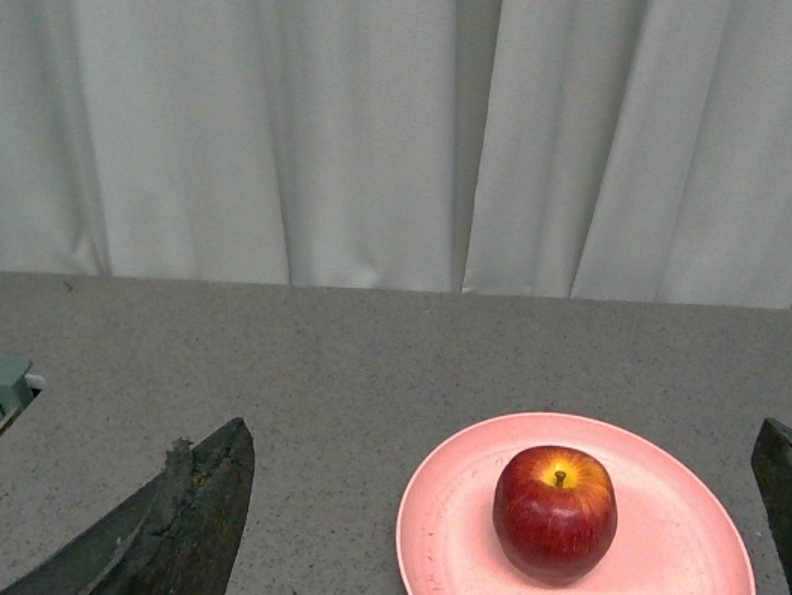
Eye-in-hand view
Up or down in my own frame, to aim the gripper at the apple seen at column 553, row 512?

down

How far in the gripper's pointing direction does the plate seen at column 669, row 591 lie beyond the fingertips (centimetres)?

about 16.8 cm

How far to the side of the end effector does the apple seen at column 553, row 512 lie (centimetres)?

5.5 cm right

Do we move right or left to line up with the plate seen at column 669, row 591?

right

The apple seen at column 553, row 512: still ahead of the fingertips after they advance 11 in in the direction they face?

no

